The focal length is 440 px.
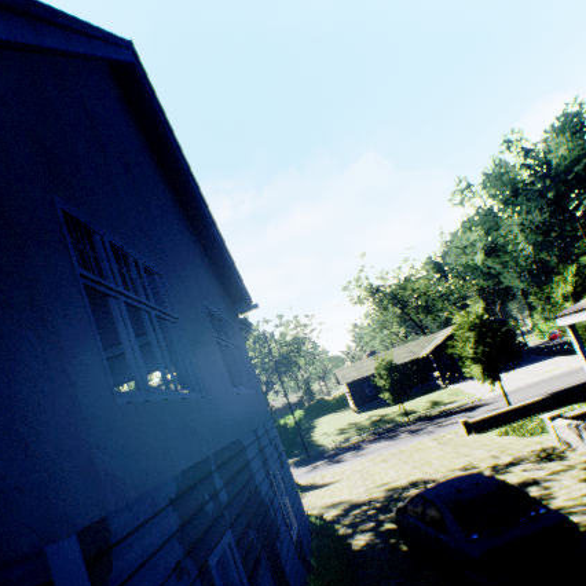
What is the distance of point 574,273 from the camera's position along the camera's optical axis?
1133 inches

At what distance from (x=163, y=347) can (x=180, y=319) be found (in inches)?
49.6

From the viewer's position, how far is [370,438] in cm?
3720

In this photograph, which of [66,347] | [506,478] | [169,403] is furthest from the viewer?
[506,478]

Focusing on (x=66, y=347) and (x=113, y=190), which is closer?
(x=66, y=347)

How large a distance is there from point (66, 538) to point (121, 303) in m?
2.87

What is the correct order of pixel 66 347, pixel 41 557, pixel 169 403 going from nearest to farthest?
pixel 41 557 < pixel 66 347 < pixel 169 403

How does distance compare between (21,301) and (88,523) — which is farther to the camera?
(21,301)

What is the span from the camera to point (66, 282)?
12.1ft

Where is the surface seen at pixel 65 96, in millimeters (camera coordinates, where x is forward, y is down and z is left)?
(5646, -2415, 2863)

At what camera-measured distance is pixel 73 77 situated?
249 inches

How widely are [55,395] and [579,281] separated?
32.6 meters

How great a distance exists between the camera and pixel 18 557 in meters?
2.31

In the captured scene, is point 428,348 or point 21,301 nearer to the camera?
point 21,301

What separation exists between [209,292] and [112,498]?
295 inches

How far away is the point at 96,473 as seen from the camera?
9.59ft

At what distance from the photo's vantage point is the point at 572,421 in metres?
13.8

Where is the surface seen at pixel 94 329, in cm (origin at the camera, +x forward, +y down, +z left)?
(378, 33, 178)

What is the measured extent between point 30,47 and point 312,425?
62.0m

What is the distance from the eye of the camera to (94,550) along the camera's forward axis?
254 centimetres

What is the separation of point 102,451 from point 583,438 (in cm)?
1451

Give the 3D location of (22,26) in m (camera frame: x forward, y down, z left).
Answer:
(3.63, -2.09, 2.16)

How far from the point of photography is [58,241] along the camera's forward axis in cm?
385
